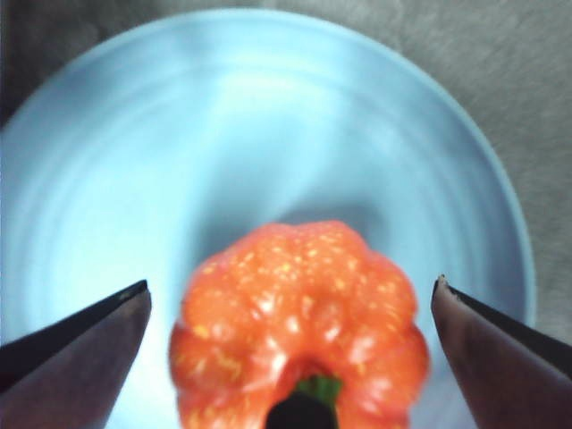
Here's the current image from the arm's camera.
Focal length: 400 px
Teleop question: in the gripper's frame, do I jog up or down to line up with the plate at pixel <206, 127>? The gripper should go up.
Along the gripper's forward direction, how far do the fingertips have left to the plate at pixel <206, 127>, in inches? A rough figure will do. Around 2 inches forward.
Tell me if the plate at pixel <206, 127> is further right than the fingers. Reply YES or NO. NO
